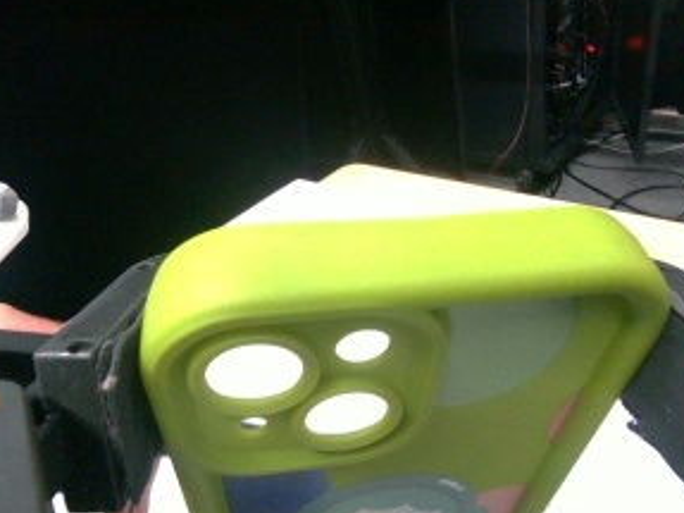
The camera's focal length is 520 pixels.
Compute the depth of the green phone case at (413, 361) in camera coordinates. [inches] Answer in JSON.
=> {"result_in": 2.9}
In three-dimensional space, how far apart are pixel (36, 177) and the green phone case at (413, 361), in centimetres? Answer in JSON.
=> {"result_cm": 110.5}
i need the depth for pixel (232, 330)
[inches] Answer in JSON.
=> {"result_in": 2.6}
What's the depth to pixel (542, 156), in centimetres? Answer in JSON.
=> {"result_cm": 166.1}
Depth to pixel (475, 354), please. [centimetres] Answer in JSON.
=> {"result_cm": 7.6}
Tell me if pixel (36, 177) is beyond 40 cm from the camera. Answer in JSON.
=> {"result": true}
